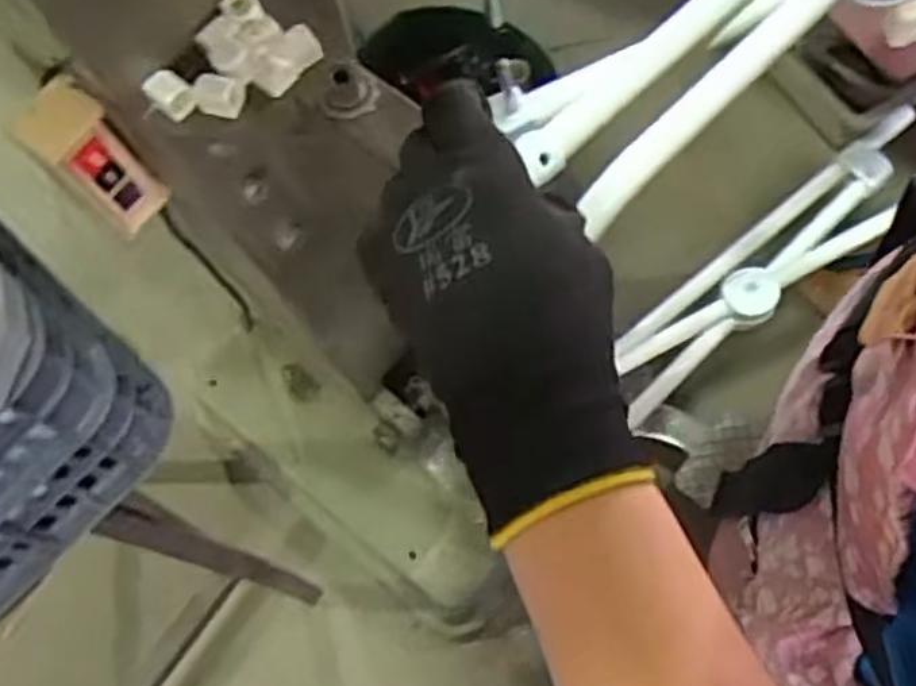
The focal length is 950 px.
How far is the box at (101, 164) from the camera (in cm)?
63.6
